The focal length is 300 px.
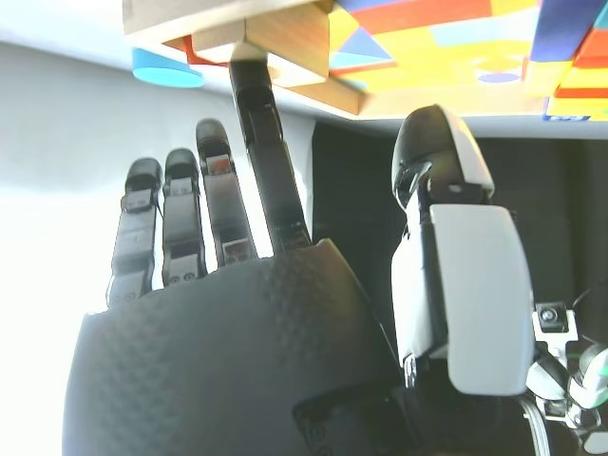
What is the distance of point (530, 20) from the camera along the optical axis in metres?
0.138

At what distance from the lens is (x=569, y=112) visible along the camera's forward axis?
189 millimetres

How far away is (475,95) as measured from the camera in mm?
263
